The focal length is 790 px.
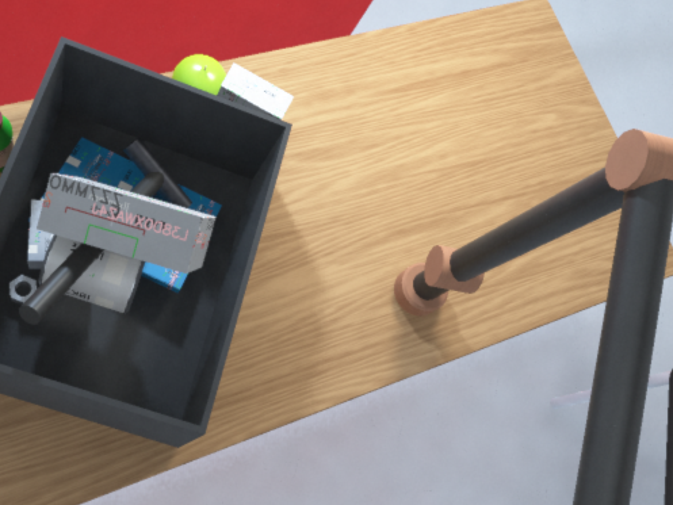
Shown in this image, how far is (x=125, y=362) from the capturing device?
0.99 m

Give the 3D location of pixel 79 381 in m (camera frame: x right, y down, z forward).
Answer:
(-0.323, 0.162, 0.963)

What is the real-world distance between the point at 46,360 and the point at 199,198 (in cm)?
29.6

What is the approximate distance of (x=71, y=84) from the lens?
3.283 ft

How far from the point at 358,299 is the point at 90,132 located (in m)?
0.45

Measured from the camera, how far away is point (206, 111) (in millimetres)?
994

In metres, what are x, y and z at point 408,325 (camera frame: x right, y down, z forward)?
(0.102, 0.106, 1.154)

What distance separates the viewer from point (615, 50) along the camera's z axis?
2.67 m

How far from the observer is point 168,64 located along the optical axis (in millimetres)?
1828

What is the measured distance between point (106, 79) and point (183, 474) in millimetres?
1074

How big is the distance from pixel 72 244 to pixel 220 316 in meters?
0.20

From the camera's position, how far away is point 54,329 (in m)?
0.97

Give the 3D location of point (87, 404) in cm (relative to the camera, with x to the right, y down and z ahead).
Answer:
(-27.2, 16.6, 83.8)

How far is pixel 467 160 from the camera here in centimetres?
128.5

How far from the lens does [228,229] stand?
1099mm

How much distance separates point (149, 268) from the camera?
39.14 inches

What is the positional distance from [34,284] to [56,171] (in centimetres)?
16.8
